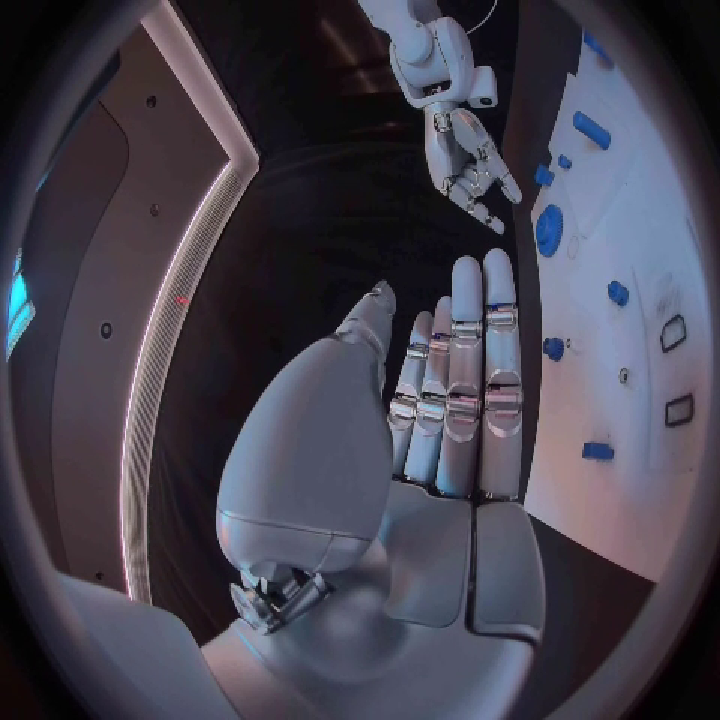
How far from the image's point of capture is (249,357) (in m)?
0.69

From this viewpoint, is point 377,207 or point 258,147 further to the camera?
point 258,147

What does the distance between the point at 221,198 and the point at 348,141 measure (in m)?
0.82

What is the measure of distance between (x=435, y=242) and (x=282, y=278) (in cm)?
55.1

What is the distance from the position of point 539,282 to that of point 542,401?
0.479 feet

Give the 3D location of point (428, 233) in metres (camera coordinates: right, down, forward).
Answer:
(0.208, -0.336, 0.597)

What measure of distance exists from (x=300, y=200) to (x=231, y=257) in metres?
0.41

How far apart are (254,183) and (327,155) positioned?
1.650ft

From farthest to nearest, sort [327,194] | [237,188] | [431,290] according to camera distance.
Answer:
[237,188], [327,194], [431,290]

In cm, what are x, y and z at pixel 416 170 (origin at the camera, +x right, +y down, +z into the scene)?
(20.5, -60.7, 65.7)

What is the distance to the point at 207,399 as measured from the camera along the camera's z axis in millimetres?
703

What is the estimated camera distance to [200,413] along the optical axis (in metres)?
0.70

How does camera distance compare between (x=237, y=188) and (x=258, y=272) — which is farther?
(x=237, y=188)

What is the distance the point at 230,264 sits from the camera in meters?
0.83

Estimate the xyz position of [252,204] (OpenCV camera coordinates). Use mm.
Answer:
(-604, -685, 887)

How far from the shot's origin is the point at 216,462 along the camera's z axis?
64.0 centimetres

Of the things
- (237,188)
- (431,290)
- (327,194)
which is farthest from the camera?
(237,188)

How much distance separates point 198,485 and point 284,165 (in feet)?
4.41

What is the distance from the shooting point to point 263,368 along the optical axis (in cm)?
66.2

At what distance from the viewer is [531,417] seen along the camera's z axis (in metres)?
0.21

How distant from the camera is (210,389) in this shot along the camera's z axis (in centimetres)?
70.9

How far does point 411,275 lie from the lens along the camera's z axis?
0.59m
